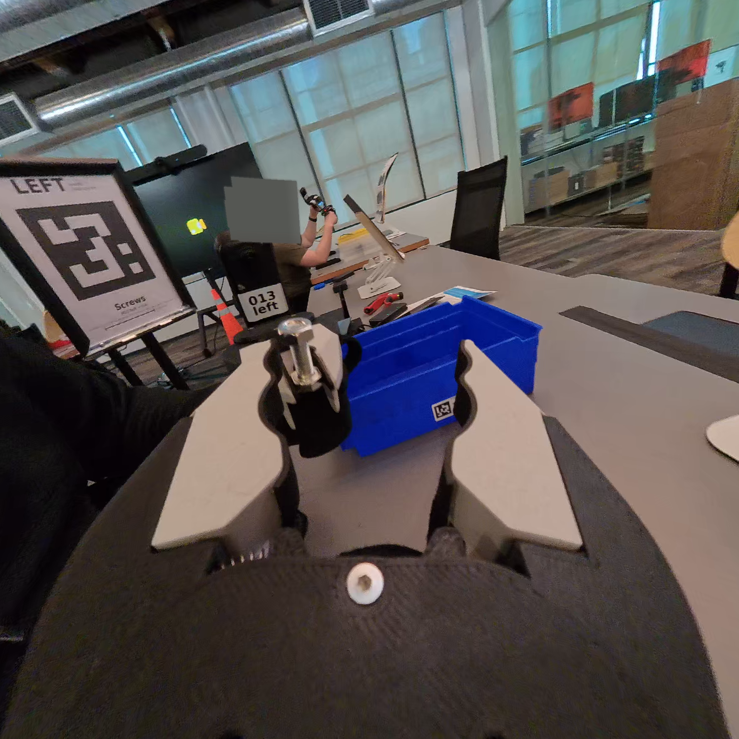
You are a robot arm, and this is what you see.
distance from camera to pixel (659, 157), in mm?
It's roughly 2597 millimeters from the lens.

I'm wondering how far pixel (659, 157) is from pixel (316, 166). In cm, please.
Best guess: 392.5 centimeters.

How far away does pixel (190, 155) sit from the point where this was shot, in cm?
Roughly 299.5 centimeters.

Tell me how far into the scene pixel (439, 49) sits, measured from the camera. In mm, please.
It's about 4167 millimeters away.

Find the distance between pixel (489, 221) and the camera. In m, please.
I'd say 1.486 meters.

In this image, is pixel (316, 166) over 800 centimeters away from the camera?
No

